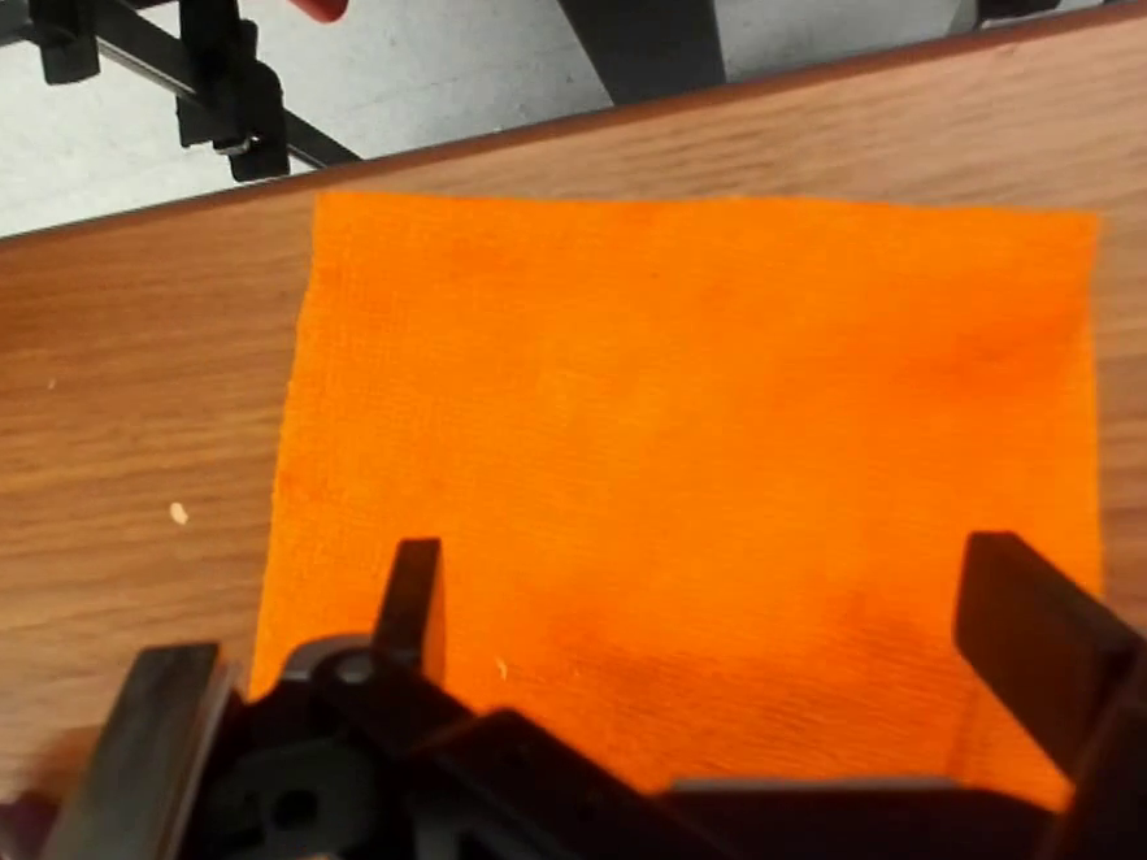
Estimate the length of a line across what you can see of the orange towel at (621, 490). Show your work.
True span ≈ 17.8 cm
Edge pixels: (277, 478), (1096, 507)
Apparent span = √((1096 - 277)² + (507 - 478)²) = 820 px
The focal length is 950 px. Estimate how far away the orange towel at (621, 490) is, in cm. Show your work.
Distance = focal length × true span / apparent span = 950 × 17.8 / 820 = 20.6 cm
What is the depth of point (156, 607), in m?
0.243
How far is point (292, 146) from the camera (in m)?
0.388
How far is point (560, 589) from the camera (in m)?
0.216
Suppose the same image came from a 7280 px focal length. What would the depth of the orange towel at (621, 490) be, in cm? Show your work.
Distance = focal length × true span / apparent span = 7280 × 17.8 / 820 = 158.0 cm
